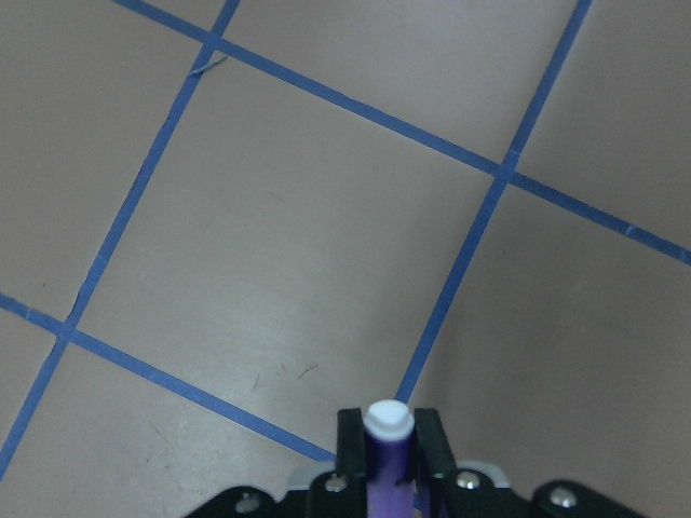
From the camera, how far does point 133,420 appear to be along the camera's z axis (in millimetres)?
374

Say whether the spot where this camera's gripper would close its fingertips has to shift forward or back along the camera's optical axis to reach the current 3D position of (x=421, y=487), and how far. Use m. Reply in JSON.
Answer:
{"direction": "back", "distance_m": 0.019}

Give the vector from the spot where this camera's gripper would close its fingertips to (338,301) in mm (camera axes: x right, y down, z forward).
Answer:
(-21, -26, 210)

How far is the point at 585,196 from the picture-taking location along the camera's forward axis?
0.364m

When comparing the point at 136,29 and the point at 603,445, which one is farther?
the point at 136,29

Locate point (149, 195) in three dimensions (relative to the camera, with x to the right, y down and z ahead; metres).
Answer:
(-0.156, -0.048, 0.388)

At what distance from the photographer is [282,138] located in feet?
1.260

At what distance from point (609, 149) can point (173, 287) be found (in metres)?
0.341

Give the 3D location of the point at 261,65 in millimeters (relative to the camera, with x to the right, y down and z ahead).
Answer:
(-69, -150, 389)

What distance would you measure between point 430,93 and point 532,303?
0.174 m

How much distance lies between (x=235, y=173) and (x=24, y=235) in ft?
0.574

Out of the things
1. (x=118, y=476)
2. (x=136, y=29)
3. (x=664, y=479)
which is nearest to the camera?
(x=664, y=479)

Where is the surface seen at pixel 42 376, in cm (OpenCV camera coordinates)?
(-23.5, 9.0, 38.1)

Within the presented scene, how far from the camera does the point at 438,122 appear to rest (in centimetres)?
37.5

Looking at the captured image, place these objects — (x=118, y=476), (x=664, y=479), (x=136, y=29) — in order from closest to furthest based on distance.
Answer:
(x=664, y=479) < (x=118, y=476) < (x=136, y=29)

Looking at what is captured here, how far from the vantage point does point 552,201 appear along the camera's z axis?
0.365 m

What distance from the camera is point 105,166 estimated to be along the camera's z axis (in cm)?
39.1

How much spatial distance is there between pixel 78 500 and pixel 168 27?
1.215ft

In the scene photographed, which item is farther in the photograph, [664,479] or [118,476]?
[118,476]

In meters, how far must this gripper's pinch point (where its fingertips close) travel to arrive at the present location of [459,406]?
0.214

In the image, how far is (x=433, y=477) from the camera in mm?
122

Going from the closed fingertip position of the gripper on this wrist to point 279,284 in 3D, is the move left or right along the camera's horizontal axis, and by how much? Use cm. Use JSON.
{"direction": "left", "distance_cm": 6.5}

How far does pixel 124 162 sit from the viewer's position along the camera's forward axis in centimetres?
39.1

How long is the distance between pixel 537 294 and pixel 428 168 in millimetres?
121

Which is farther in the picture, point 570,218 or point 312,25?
point 312,25

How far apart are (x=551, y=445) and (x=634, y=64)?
11.21 inches

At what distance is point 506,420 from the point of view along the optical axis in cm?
35.5
